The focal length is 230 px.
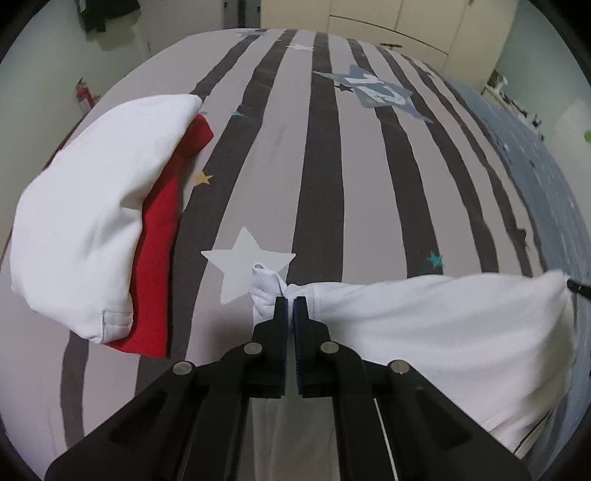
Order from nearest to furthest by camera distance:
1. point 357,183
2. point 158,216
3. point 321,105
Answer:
point 158,216, point 357,183, point 321,105

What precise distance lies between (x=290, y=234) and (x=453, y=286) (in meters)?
0.149

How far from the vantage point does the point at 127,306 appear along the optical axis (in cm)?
12.1

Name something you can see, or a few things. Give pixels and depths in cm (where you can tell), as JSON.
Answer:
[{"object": "striped bedspread", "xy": [321, 184], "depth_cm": 22.5}, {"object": "white shirt", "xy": [436, 326], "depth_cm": 13.4}, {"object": "folded white garment", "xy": [88, 221]}, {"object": "sleeve", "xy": [264, 292]}]

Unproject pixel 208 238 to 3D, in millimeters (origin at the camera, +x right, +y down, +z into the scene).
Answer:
(-72, -3, 190)

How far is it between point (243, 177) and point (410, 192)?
0.190 meters

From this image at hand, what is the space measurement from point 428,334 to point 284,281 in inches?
4.75

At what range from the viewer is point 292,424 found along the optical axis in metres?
0.124

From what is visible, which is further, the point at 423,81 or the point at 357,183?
the point at 423,81

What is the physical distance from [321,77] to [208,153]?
0.283 m

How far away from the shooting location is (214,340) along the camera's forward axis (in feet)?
0.505

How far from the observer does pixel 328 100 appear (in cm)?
30.6

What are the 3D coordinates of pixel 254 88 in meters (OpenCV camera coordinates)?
(-0.060, -0.254, 0.308)

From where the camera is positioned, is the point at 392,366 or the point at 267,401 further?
the point at 267,401

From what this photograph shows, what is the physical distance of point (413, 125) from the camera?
0.993 ft

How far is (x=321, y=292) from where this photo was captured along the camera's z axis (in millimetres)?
138

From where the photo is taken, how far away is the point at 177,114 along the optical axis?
172 mm

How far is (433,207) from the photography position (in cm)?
22.8
